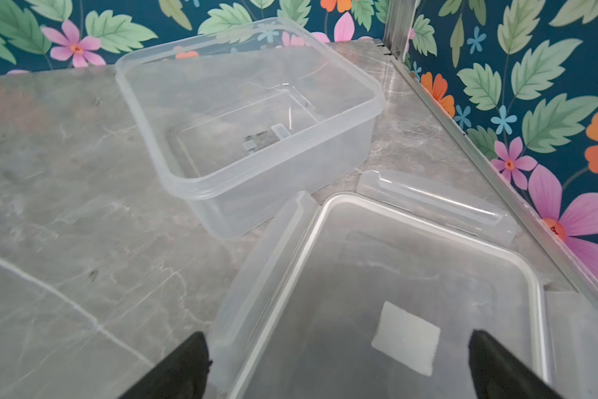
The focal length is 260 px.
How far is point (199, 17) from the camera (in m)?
0.36
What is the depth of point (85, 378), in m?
0.15
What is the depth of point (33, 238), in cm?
20.2
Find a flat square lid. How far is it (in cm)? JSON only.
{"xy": [392, 293], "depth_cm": 19.0}
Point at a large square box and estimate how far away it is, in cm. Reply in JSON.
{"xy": [253, 129], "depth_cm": 28.9}
